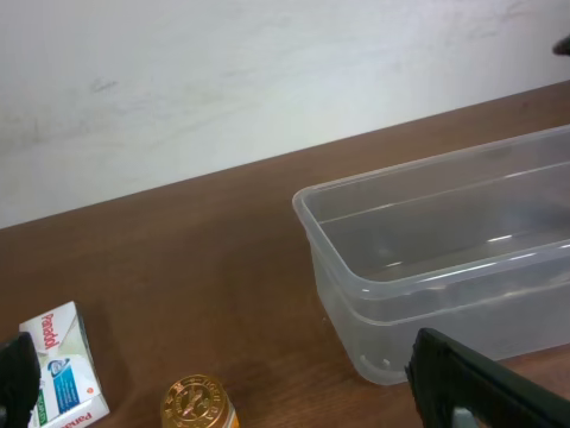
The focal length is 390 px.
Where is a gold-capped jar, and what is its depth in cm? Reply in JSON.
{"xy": [196, 406], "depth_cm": 21.9}
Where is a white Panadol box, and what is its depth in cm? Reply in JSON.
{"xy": [73, 406], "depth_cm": 26.5}
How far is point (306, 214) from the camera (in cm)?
28.3
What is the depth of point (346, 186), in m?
0.306
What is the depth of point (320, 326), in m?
0.316
